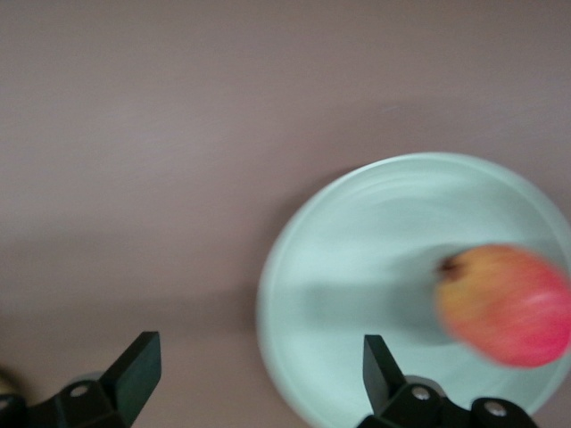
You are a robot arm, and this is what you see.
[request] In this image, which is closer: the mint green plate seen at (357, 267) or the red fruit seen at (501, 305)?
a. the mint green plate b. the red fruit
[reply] b
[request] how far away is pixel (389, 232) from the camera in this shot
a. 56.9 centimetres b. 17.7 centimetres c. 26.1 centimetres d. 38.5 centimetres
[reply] c
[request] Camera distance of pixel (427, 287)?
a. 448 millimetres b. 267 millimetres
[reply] b
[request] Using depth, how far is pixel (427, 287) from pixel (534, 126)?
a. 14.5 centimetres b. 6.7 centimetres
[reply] a
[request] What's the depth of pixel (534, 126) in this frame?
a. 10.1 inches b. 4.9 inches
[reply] a
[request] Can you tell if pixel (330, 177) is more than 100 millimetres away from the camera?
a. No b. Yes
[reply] b
